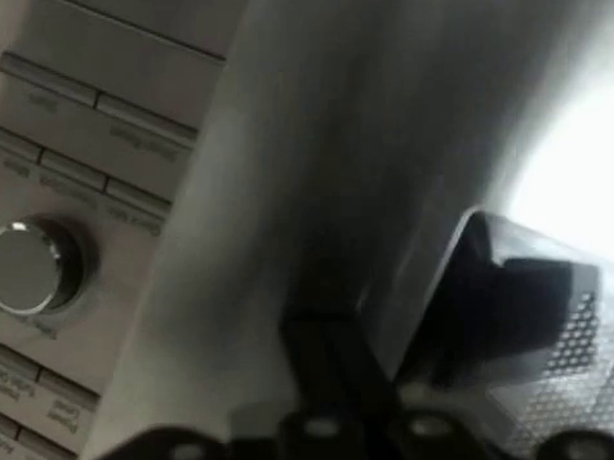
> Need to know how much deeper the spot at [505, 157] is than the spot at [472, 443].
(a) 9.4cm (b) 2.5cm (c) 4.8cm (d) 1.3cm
c
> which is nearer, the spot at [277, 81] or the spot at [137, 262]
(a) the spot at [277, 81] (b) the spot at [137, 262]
a
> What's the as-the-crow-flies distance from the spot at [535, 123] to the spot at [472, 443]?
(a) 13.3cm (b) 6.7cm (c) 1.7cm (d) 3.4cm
b
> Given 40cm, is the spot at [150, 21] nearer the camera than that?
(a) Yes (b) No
a
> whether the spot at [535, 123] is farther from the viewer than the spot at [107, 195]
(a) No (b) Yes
a
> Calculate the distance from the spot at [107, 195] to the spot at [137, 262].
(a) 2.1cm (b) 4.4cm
a
